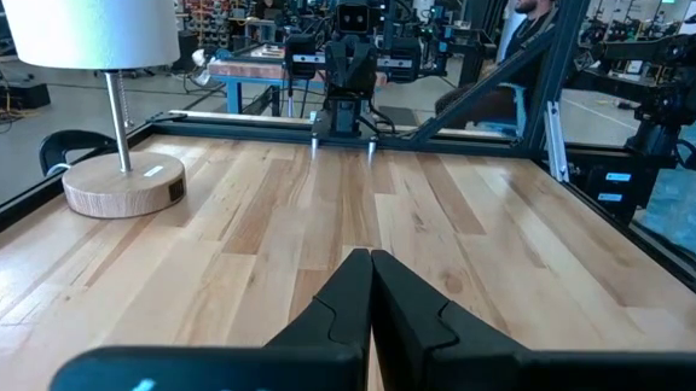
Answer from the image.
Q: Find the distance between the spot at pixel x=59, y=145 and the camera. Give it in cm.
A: 55.8
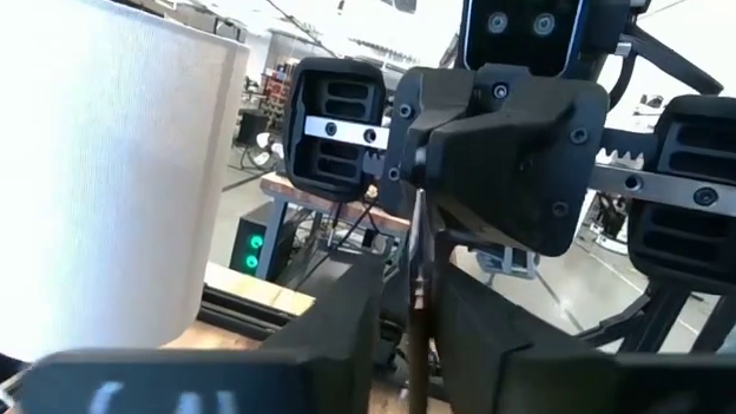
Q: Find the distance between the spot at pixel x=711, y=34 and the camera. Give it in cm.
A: 353.3
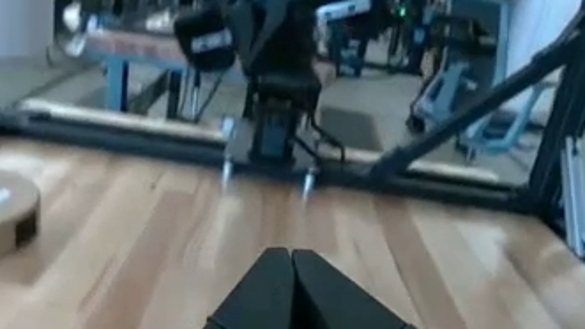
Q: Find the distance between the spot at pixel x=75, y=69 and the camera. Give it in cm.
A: 442.4
